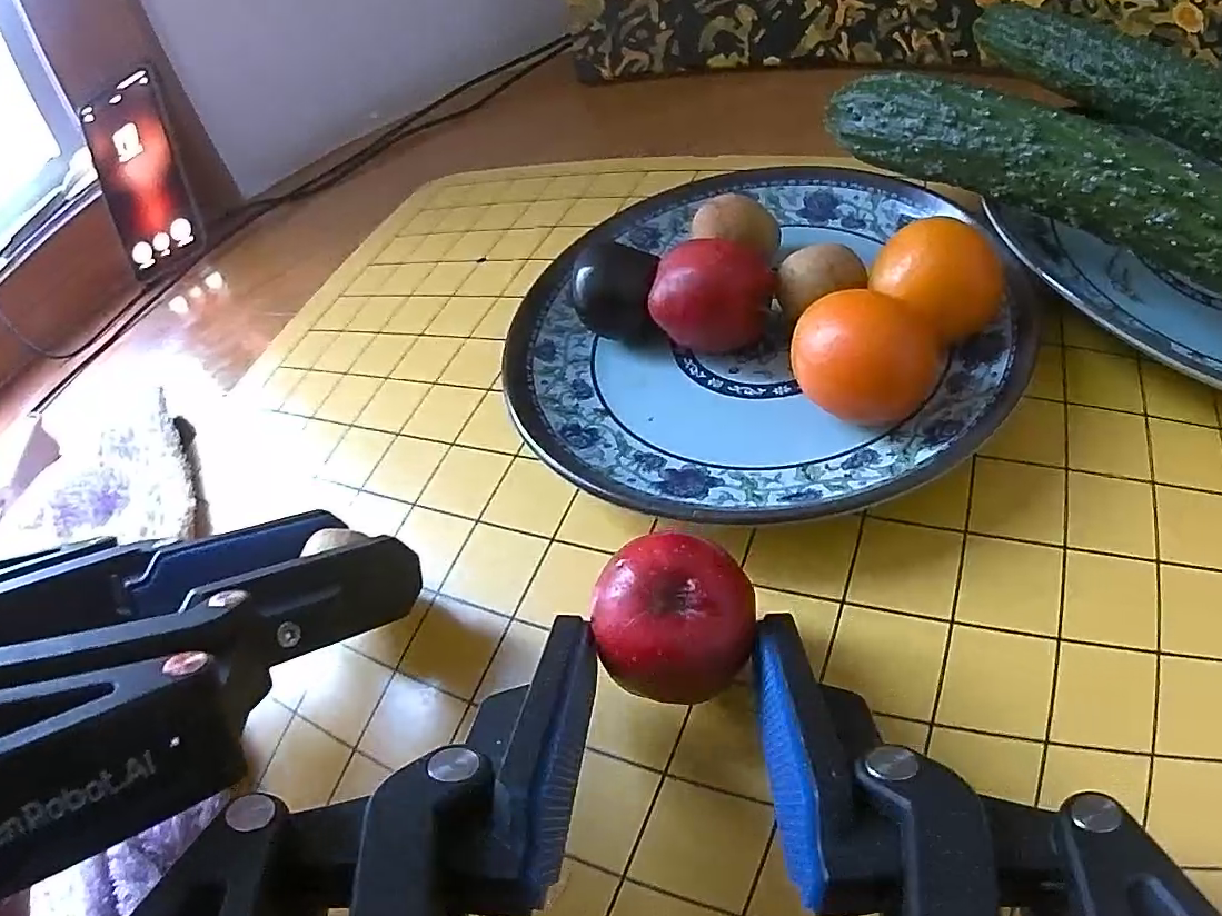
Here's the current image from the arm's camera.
How wide is the red apple at <674, 630>, for grasping purposes? Answer: Roughly 2.8 centimetres.
which is nearer, the plate at <677, 447> or the red apple at <674, 630> Answer: Closer: the red apple
